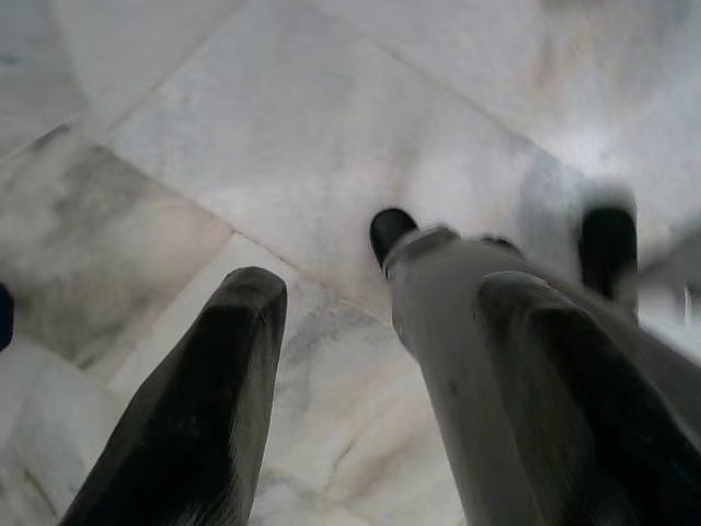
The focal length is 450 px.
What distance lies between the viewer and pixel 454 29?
59.2 centimetres

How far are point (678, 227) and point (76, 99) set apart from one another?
2.763ft

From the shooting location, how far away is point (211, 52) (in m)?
0.60

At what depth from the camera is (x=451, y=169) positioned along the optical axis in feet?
1.99

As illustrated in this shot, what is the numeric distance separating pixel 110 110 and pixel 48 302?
0.29 m

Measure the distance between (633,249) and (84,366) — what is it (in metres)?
0.79

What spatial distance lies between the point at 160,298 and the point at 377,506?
0.44 m

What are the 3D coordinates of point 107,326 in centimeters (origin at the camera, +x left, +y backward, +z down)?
(36.4, -64.8, 9.2)

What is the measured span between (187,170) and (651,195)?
0.63 m

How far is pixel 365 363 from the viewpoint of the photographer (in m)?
0.64

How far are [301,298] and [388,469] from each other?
0.28 m

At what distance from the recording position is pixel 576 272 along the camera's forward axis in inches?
24.15

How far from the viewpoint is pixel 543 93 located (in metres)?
0.59

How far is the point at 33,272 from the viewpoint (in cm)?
64.4

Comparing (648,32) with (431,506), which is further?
(431,506)

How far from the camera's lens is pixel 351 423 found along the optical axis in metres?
0.65

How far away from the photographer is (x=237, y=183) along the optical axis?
2.027ft

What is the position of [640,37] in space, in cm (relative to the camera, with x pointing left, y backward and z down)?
(-37.0, -58.5, -29.5)

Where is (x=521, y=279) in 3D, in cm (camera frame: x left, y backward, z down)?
(-3.5, -9.6, 0.4)
